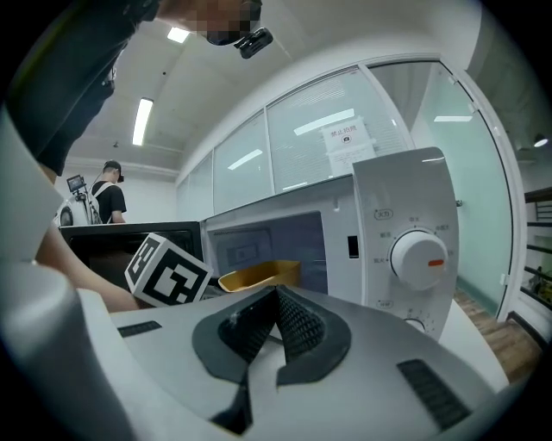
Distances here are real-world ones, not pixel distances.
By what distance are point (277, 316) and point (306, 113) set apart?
1.361 metres

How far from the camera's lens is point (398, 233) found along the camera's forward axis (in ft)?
0.242

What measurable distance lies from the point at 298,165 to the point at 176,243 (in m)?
0.994

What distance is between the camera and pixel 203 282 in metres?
0.131

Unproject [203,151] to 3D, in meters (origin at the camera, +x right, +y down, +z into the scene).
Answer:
(-1.356, -1.287, 2.031)

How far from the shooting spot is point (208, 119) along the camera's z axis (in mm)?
2004

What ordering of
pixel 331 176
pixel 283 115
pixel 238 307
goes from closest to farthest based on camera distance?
pixel 238 307
pixel 331 176
pixel 283 115

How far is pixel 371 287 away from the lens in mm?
88

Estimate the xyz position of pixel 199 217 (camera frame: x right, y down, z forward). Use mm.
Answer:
(-1326, -66, 2039)

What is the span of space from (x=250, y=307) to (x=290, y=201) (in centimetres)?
12.2

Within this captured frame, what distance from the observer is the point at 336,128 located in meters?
0.809

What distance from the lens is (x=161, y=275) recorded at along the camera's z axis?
0.100 meters

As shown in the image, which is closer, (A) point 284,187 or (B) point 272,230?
(B) point 272,230

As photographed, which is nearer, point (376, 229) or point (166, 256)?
point (376, 229)

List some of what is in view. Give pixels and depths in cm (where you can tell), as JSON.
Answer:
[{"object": "person", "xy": [107, 197]}, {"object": "container", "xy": [258, 276], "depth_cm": 31.2}, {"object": "dial", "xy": [418, 257]}]

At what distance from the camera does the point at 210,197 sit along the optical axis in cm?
182.2

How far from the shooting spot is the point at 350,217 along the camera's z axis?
0.395ft

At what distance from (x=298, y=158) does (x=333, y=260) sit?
3.425 feet
